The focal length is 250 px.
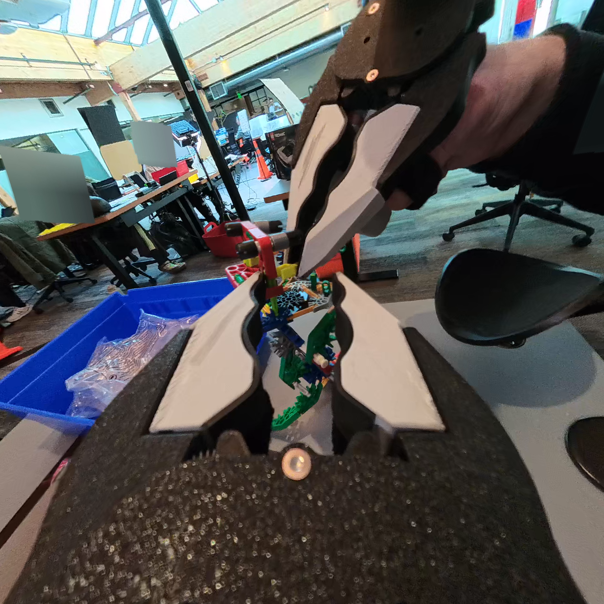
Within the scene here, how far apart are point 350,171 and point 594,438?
26.4cm

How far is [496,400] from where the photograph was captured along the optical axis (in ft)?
0.766

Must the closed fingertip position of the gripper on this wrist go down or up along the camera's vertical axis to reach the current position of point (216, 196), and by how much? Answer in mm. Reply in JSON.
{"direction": "up", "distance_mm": 1162}

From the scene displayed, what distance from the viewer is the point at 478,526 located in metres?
0.043

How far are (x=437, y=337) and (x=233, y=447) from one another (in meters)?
0.305

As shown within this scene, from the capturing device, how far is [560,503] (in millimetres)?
173

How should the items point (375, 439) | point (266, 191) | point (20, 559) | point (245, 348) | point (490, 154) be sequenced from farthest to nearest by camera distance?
point (266, 191) → point (20, 559) → point (490, 154) → point (245, 348) → point (375, 439)

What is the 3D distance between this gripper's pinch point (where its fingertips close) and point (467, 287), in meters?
0.180

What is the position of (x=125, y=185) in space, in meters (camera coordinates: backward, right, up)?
(-2.188, -1.523, 1.004)

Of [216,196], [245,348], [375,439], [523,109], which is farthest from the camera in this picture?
[216,196]

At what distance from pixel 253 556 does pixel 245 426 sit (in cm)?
3.3

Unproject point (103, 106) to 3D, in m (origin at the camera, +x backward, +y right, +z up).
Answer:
(-1.763, -1.384, 1.358)

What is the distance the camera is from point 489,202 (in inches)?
77.93

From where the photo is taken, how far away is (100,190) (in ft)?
10.546

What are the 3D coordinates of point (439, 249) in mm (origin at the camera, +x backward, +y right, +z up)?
(-1689, 913, 347)

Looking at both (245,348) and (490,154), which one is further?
(490,154)

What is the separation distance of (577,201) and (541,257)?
5.127ft

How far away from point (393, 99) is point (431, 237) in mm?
1954

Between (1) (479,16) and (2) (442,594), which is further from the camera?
(1) (479,16)

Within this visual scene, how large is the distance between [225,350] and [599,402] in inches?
12.09

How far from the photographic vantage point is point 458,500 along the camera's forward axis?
46mm

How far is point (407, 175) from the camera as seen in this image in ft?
0.435

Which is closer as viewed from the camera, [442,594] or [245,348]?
[442,594]

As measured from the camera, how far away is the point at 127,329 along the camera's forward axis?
0.454 m

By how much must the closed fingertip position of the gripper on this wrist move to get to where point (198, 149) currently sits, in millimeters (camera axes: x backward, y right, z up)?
(-2375, -1033, 1507)

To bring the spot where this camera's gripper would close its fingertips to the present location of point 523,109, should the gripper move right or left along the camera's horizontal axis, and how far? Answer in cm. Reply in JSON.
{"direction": "right", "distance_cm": 13.7}

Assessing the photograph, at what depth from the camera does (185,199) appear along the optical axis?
2778 millimetres
